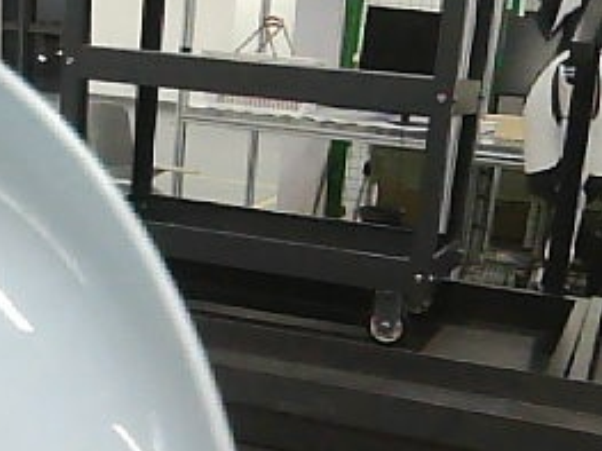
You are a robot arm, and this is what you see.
Is the black metal shelf at pixel 296,81 at less than 1.2 meters from the camera?
nope
I'm wondering how far the point at 493,335 is from the point at 69,310. Tell me briefly.
Straight line: 1.70 meters.
What's the camera's distance to the point at 266,337? Tell me briefly.
Roughly 1.33 meters from the viewpoint.
